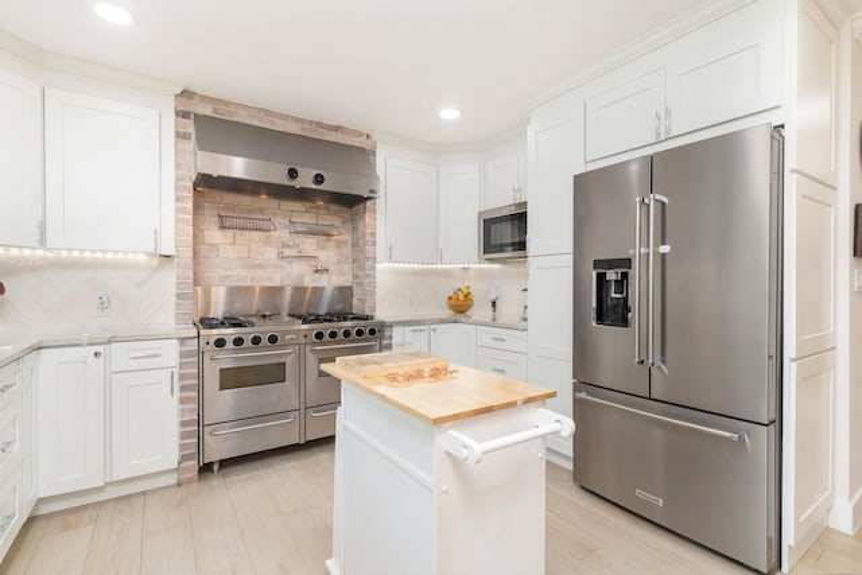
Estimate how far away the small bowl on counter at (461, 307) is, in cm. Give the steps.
Edges: (447, 306), (473, 306)
Physical span ≈ 26.7 cm
Span in pixels = 473 - 447 = 26 px
Focal length ≈ 430 px
Distance from the camera = focal length * physical span / span in pixels = 430 * 26.7 / 26 = 441.6 cm
